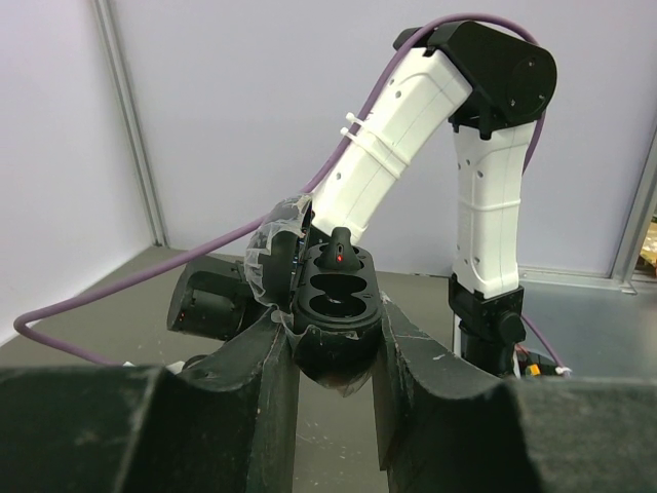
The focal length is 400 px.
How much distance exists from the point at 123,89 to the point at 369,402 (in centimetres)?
80.9

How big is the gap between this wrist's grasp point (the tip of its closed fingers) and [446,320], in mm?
558

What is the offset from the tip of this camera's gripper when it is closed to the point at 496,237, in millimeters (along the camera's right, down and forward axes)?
(175, -29, 283)

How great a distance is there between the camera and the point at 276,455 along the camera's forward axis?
0.082 m

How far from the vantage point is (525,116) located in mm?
354

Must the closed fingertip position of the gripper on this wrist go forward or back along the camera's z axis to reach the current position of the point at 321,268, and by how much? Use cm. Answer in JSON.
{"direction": "back", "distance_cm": 1.9}

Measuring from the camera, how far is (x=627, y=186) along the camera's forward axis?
69.2 centimetres

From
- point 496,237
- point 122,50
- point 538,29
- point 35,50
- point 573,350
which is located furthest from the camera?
point 122,50

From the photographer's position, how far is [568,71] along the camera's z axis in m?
0.643

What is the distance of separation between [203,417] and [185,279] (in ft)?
1.033

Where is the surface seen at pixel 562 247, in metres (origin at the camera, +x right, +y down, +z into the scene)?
(0.440, 0.000, 0.767)

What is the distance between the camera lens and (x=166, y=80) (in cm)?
83.8

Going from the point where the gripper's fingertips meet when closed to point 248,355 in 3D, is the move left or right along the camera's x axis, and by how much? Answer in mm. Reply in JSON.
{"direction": "left", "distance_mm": 19}

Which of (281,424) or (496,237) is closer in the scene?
(281,424)

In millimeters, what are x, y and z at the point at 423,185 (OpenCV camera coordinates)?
(176, -121, 789)

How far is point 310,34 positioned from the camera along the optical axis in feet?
2.374

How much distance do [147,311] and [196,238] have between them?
0.311m

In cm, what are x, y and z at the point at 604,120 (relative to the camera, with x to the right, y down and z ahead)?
(44.9, -21.0, 65.8)

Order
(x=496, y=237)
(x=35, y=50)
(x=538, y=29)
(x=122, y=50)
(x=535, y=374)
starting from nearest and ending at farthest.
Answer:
(x=496, y=237) < (x=535, y=374) < (x=538, y=29) < (x=35, y=50) < (x=122, y=50)

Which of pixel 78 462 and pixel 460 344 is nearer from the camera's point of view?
pixel 78 462

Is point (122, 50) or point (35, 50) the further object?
point (122, 50)

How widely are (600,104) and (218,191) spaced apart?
2.499 feet

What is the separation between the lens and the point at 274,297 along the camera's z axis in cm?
11.4

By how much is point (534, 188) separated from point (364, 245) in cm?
35.1

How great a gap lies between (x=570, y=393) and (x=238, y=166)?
899 millimetres

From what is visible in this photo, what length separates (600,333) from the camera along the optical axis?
621 millimetres

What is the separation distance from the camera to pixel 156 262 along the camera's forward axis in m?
0.906
